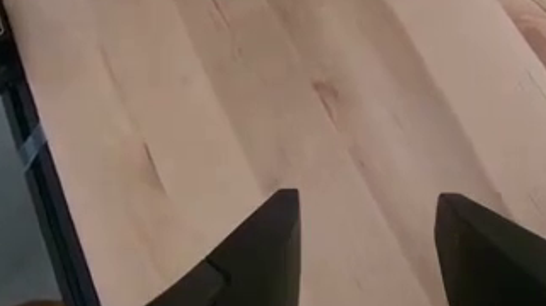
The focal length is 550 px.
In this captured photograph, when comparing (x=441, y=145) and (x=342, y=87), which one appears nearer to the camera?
(x=441, y=145)

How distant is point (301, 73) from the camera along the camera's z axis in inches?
10.65

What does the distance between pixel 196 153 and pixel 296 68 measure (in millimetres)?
67

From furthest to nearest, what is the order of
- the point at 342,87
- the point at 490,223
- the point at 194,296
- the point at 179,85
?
the point at 179,85 → the point at 342,87 → the point at 490,223 → the point at 194,296

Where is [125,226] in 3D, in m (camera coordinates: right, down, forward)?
(-0.076, 0.038, 0.294)

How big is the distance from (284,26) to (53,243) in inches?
6.70

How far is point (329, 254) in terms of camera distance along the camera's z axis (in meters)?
0.251

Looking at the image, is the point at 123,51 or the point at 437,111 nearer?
the point at 437,111

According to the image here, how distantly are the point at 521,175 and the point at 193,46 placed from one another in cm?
17.6

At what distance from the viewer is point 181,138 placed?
0.290 m

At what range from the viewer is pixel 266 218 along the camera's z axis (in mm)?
92

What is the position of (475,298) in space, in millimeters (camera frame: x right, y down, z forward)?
(32, 23, 87)

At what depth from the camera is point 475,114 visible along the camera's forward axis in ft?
0.777

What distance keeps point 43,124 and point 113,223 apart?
78 millimetres

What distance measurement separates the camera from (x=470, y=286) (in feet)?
0.293

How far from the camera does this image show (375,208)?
0.810ft

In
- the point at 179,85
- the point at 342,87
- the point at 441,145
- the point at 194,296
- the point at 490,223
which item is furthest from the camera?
the point at 179,85

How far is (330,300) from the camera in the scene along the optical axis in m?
0.248

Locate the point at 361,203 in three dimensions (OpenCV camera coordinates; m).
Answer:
(0.040, 0.022, 0.249)

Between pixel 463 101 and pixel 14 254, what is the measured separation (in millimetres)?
1318

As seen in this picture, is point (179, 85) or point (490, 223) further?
point (179, 85)

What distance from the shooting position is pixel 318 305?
249 millimetres

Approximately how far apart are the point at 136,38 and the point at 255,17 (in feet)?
0.237
